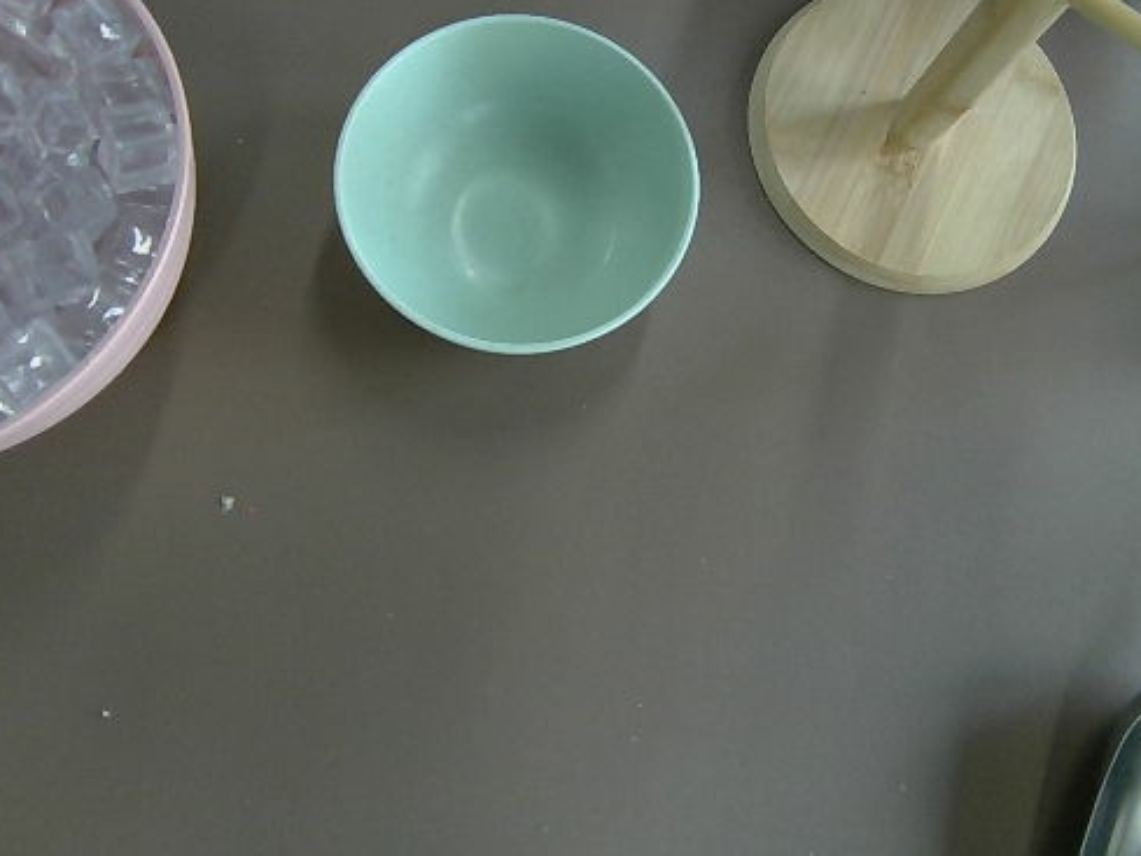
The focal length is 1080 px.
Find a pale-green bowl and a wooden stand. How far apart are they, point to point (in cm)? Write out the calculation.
Pale-green bowl: pixel (514, 157), depth ≈ 44.8 cm
Wooden stand: pixel (913, 150), depth ≈ 47.3 cm
Gap across the image ≈ 17.2 cm
Depth gap = 47.3 - 44.8 = 2.5 cm
Total distance = √(gap across the image² + depth gap²) = √(17.2² + 2.5²) = 17.4 cm
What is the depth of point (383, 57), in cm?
46.7
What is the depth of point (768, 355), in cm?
45.2
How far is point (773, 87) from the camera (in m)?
0.474
